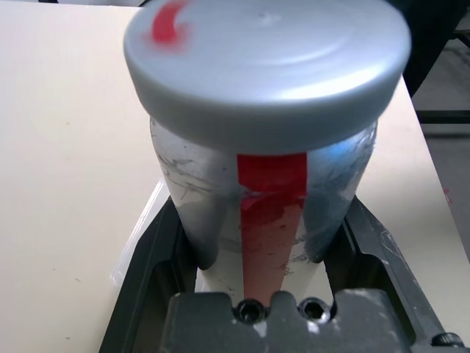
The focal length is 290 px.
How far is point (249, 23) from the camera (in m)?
0.061
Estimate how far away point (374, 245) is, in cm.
8.1
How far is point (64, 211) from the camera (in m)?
0.269
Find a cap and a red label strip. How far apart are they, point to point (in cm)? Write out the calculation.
Cap: pixel (240, 76), depth: about 5.2 cm
Red label strip: pixel (272, 206), depth: about 6.6 cm
Offset in the image plane: about 2.6 cm
Depth offset = 6.6 - 5.2 = 1.4 cm
Total distance = sqrt(offset in the image plane^2 + depth offset^2) = sqrt(2.6^2 + 1.4^2) = 3.0 cm
